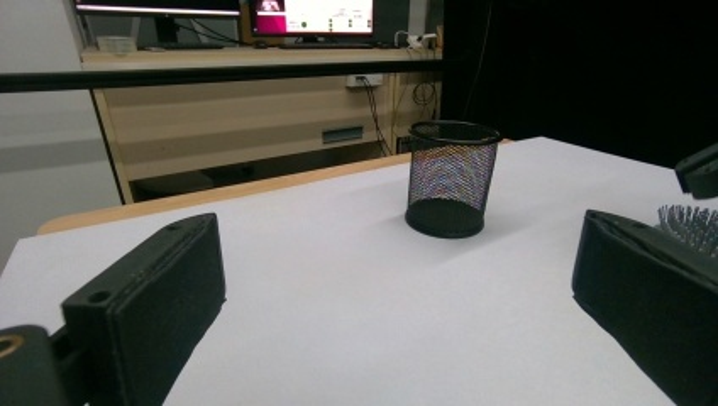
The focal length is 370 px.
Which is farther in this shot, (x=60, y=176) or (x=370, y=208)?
(x=60, y=176)

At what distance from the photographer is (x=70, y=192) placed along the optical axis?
3.849 ft

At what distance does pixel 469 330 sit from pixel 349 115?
1.471 m

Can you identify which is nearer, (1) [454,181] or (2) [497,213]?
(1) [454,181]

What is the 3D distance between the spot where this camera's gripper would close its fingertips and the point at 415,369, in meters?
0.141

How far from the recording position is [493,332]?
0.807ft

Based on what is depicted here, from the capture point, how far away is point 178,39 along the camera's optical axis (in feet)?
5.412

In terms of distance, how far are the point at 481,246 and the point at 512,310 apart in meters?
0.092

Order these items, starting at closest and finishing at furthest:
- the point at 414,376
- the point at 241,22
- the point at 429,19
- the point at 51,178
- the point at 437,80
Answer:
the point at 414,376, the point at 51,178, the point at 241,22, the point at 437,80, the point at 429,19

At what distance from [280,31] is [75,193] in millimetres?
1042

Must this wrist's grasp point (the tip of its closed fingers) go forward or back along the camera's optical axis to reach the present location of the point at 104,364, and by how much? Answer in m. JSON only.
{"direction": "back", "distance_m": 0.058}

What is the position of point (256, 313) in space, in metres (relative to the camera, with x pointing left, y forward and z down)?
(0.073, 0.262, 0.079)

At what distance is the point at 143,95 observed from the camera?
3.991 ft

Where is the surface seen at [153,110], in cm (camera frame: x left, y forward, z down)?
(70.5, 125.1, -31.5)

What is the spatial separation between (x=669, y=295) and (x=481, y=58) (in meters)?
1.371

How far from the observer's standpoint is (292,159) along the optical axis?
1881 millimetres

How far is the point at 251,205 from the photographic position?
42.7 centimetres

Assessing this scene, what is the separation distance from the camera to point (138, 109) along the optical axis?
1224 millimetres

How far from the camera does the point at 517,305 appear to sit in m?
0.271

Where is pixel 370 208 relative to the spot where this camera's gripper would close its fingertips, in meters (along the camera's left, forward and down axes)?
(-0.003, 0.310, 0.000)

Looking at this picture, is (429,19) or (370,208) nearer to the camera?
(370,208)

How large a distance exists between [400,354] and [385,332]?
0.021m

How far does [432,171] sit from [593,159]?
404 mm

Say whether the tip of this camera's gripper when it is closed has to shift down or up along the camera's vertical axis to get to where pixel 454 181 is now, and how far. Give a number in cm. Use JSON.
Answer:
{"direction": "up", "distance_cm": 2.7}

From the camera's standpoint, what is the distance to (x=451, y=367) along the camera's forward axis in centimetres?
22.0

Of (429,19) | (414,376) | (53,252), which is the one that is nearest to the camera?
(414,376)

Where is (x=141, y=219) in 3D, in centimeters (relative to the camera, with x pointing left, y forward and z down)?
(23.5, 39.4, 1.8)
